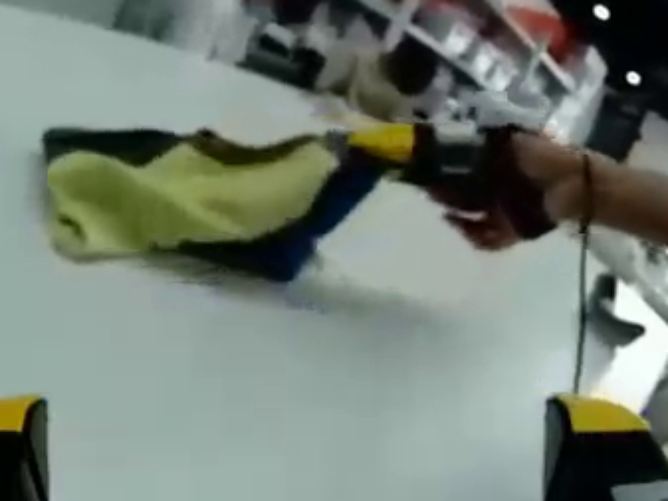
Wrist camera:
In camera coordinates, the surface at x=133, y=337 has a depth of 0.230 meters.
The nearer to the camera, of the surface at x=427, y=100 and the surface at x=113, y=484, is the surface at x=113, y=484.
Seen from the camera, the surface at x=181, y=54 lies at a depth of 0.941 meters.
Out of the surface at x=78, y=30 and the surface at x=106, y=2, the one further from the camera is the surface at x=106, y=2.
